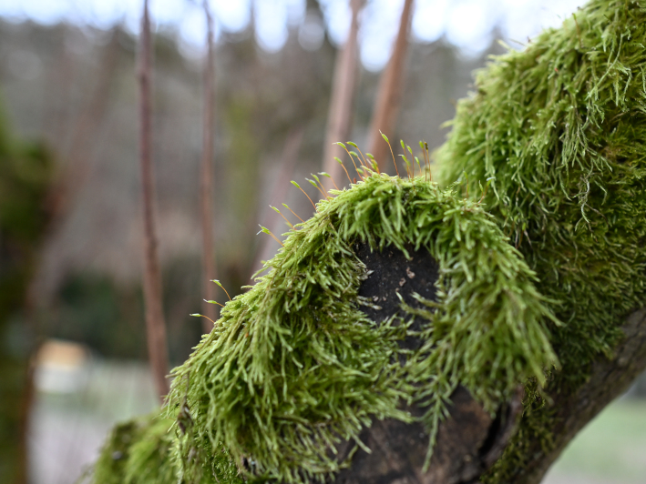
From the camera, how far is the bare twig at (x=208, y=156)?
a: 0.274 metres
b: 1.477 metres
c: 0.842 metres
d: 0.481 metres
a
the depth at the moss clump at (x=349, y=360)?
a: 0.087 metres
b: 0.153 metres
b
